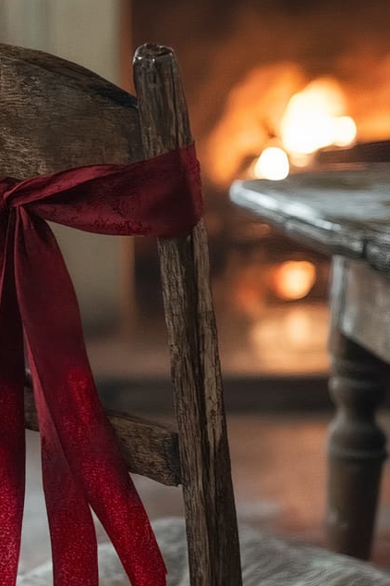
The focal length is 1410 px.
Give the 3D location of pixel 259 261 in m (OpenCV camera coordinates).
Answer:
(0.19, -0.09, 4.16)

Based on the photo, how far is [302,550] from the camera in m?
1.35

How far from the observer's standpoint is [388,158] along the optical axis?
152 inches

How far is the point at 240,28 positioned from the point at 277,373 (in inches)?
44.3

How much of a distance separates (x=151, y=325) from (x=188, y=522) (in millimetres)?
2954

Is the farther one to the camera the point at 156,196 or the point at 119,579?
the point at 119,579

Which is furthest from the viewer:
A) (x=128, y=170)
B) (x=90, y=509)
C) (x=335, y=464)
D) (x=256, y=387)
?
(x=256, y=387)

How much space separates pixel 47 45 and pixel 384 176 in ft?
7.33

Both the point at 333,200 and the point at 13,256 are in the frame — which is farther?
the point at 333,200

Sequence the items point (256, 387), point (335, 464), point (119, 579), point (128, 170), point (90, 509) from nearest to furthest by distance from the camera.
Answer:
point (128, 170), point (90, 509), point (119, 579), point (335, 464), point (256, 387)

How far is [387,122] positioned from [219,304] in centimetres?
73

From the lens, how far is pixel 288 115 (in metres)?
4.06

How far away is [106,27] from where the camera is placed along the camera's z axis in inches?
147

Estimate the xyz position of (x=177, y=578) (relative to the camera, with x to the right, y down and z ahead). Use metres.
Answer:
(-0.02, 0.27, 1.36)

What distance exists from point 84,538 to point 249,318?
295cm

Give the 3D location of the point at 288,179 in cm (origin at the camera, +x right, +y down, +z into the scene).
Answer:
(11, -13, 162)

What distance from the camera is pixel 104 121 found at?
838mm

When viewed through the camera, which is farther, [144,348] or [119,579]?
[144,348]

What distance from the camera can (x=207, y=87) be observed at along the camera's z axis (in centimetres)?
407

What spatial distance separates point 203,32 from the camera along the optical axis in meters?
4.05

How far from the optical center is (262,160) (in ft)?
13.3

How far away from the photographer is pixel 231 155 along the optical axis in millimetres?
4091

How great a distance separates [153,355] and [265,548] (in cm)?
225
